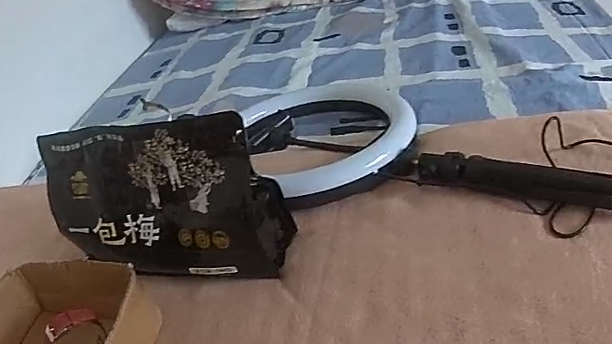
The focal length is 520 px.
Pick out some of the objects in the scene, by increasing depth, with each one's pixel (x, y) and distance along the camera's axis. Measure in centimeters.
- black snack bag: [184, 196]; 42.0 cm
- ring light: [360, 170]; 49.7 cm

